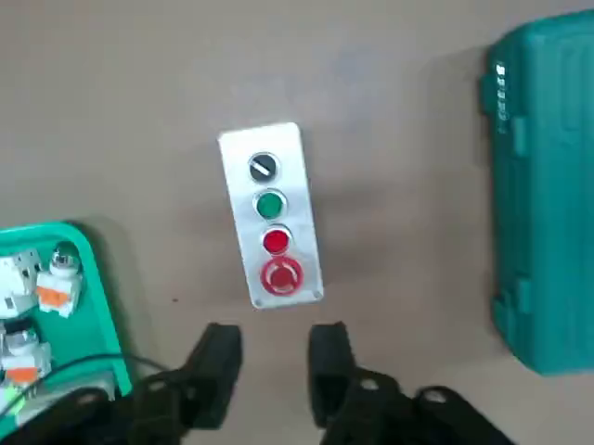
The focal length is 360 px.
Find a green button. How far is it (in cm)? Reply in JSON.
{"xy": [269, 206], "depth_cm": 31.9}
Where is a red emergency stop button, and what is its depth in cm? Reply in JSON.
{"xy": [281, 277], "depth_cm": 32.4}
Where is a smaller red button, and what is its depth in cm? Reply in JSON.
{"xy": [275, 241], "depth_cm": 32.6}
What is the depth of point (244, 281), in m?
0.418
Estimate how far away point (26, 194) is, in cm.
39.2
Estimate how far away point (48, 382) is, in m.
0.436
